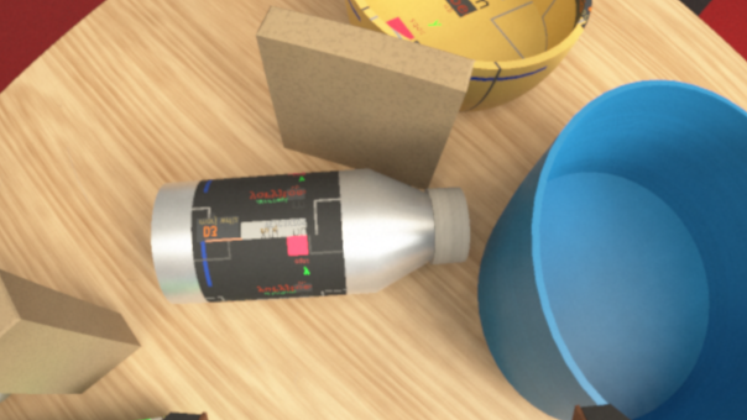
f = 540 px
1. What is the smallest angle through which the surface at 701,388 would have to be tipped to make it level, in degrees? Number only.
86
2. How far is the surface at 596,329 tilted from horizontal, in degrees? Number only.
0
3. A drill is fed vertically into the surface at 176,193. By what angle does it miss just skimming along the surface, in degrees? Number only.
54
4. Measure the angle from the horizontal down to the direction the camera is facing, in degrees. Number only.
72
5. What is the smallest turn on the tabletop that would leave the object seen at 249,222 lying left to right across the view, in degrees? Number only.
5
